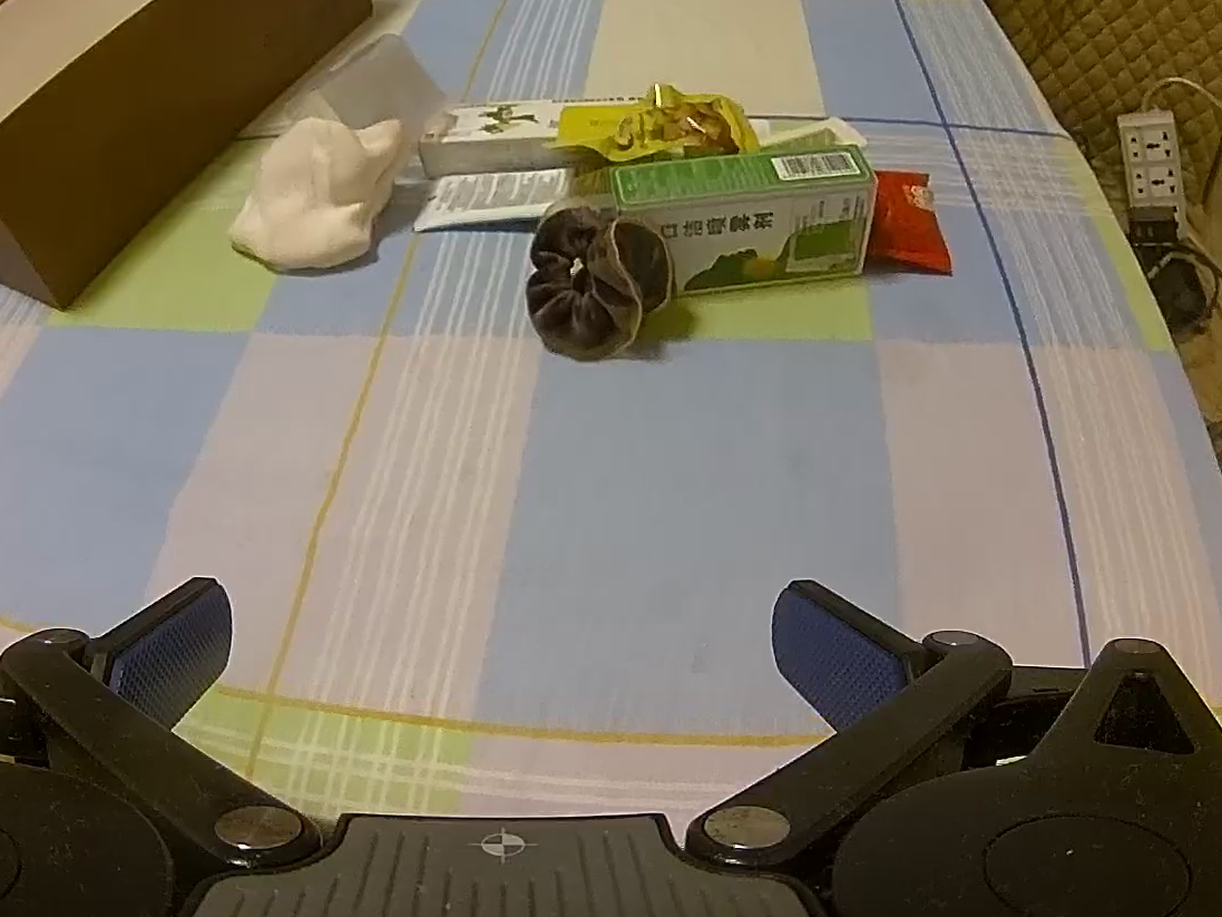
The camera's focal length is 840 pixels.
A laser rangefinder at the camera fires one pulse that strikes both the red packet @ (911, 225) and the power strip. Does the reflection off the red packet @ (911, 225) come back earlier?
yes
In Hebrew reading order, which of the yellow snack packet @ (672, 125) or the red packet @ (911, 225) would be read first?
the red packet
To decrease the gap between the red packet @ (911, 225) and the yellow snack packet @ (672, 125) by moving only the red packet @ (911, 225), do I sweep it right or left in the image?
left
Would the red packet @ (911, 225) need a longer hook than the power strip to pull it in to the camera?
no
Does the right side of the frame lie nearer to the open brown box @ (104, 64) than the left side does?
no
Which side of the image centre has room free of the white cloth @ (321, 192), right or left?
right
